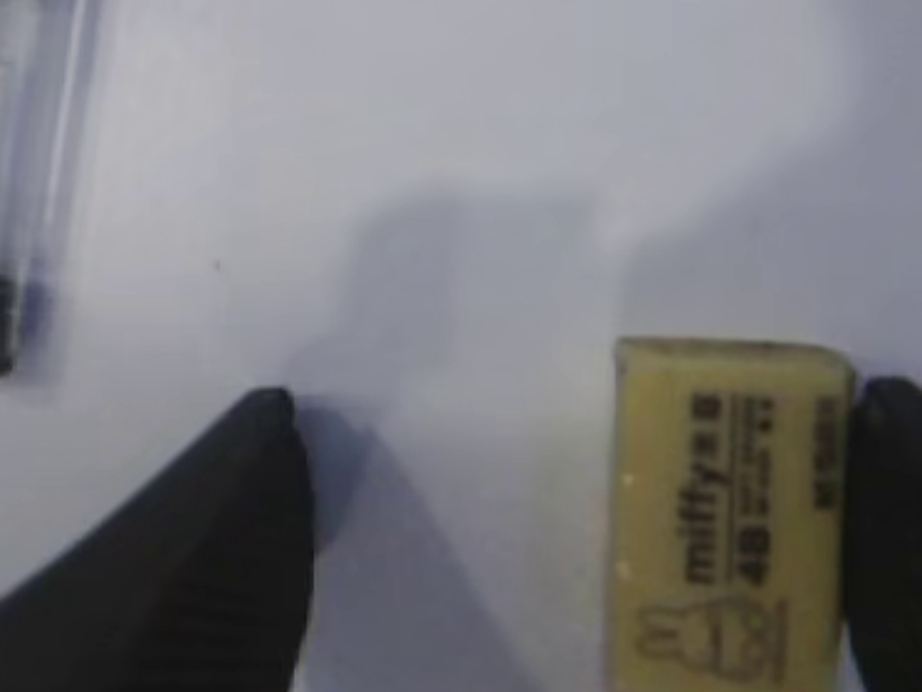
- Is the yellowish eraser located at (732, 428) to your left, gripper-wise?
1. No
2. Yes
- 1
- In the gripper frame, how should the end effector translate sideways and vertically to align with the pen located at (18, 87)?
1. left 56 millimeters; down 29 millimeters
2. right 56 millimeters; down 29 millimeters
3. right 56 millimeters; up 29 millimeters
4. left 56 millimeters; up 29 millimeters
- 4
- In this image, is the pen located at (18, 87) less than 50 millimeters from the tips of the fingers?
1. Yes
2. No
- 2
